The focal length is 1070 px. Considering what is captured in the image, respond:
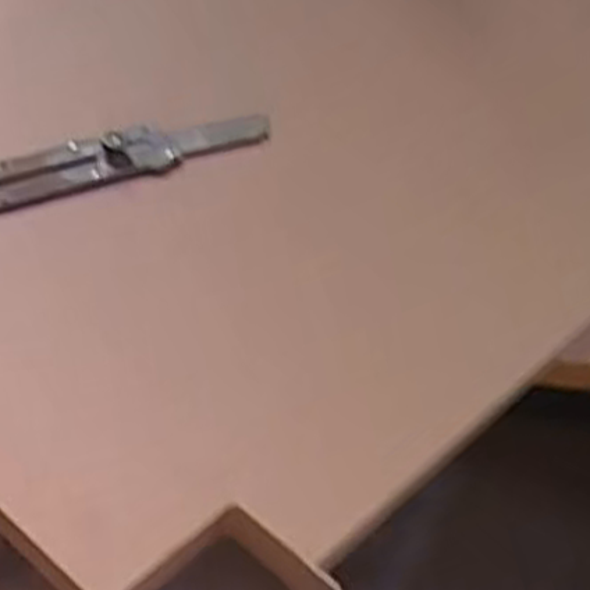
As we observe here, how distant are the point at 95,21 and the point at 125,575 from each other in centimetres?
38.8

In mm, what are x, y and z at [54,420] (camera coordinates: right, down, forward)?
(-157, 82, 685)

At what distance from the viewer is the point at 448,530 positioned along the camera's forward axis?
2.725ft

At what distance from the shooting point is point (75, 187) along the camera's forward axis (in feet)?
1.762

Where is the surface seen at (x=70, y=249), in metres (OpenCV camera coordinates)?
(-0.119, -0.023, 0.564)

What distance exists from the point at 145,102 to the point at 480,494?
0.391m

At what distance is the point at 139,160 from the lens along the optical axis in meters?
0.559

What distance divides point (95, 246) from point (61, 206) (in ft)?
0.139

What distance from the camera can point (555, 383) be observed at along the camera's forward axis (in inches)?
21.09

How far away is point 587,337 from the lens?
0.538 meters

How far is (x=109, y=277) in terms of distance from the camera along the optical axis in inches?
23.41

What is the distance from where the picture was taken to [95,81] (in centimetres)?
74.1

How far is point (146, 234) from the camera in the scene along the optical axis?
1.883ft

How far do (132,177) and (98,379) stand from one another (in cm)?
16.4

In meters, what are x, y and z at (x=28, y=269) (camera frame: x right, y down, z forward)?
(-0.141, -0.013, 0.565)

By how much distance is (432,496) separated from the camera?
0.825 m
